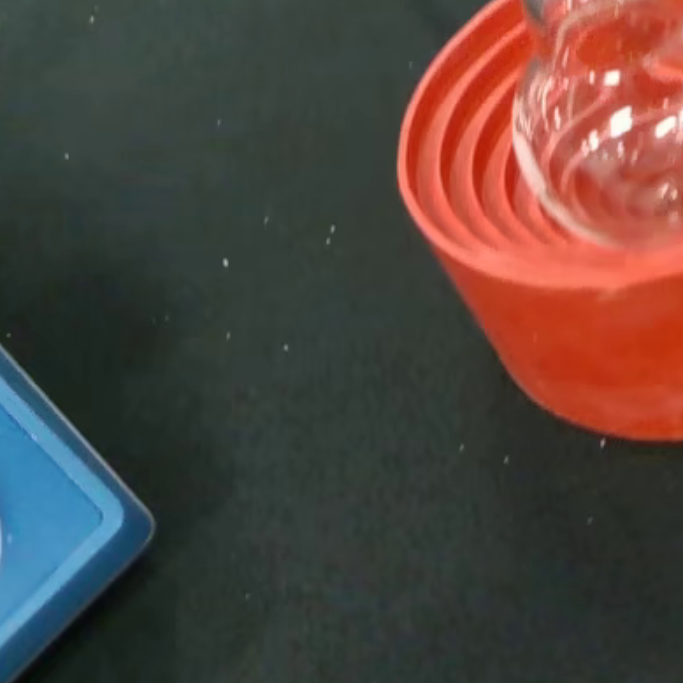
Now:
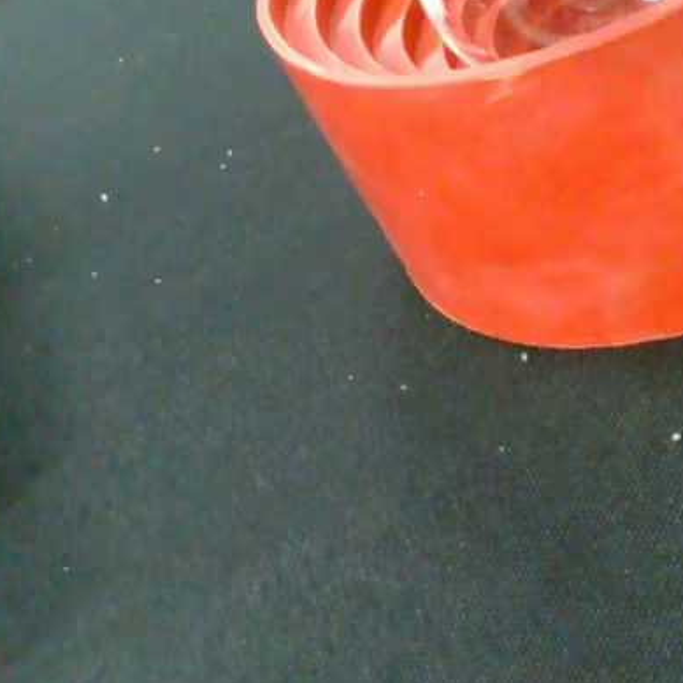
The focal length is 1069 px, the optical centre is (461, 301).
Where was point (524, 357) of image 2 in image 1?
[602, 443]
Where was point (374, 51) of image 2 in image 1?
[486, 203]
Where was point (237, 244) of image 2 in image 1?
[352, 319]
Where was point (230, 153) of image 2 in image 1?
[334, 229]
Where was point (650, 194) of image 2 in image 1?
out of view
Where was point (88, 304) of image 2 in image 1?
[228, 364]
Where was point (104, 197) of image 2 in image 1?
[225, 262]
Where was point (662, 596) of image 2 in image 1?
out of view
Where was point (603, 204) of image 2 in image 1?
[676, 358]
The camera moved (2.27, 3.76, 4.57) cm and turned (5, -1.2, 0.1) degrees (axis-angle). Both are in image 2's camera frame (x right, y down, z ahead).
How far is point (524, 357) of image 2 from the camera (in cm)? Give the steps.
In image 1: (602, 443)
Lens distortion: small
Without the rotation = (602, 443) rotated by (-5, 1.2, -0.1) degrees = (628, 540)
Disparity in y = 540 - 357 = 183 px
Pixels from centre = 540 - 301 = 239 px
Depth = (focal length × move down - pixels from centre × move ahead) / disparity = (1069 × 3.76 - 239 × 4.57) / 183 = (4019.44 - 1092.23) / 183 = 2927.21 / 183 = 16.0 cm
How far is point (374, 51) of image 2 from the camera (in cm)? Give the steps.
In image 1: (486, 203)
Lens distortion: small
Without the rotation = (486, 203) rotated by (-5, 1.2, -0.1) degrees = (508, 296)
Disparity in y = 296 - 51 = 245 px
Pixels from centre = 296 - 301 = -5 px
Depth = (focal length × move down - pixels from centre × move ahead) / disparity = (1069 × 3.76 - (-5) × 4.57) / 245 = (4019.44 - (-22.85)) / 245 = 4042.29 / 245 = 16.5 cm
